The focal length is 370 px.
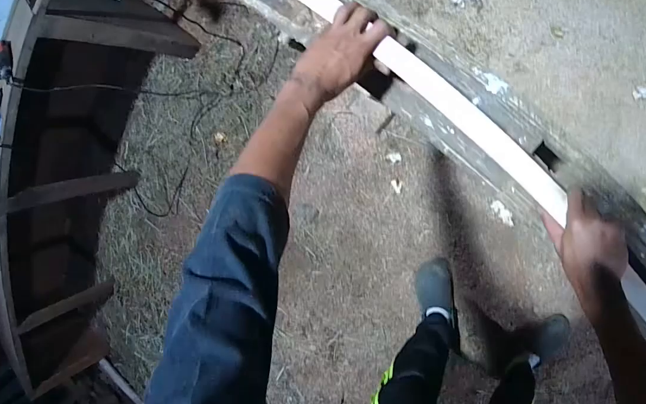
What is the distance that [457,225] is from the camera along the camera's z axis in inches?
40.05

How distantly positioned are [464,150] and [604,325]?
31.4 cm

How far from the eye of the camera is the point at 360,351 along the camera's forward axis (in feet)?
3.99

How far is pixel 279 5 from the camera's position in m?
0.60

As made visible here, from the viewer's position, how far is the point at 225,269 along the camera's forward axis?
0.28m

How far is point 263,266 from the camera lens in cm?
29.9

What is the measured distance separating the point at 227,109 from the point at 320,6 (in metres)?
0.85

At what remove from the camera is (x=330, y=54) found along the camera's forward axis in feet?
1.46

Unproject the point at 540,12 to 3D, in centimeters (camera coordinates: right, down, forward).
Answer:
(54.8, -54.5, 77.6)

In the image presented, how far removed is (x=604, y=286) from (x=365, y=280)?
89.1 cm

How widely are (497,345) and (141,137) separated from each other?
63.66 inches

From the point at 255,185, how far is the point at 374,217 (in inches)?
32.34

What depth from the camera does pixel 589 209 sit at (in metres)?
0.34

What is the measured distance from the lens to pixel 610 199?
0.40 metres

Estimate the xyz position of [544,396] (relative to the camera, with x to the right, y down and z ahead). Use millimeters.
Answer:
(710, 653, 928)

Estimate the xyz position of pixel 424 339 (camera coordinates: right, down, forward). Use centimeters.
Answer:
(26.6, 37.3, 91.3)

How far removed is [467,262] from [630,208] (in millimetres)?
654

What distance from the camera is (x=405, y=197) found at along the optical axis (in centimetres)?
106.8
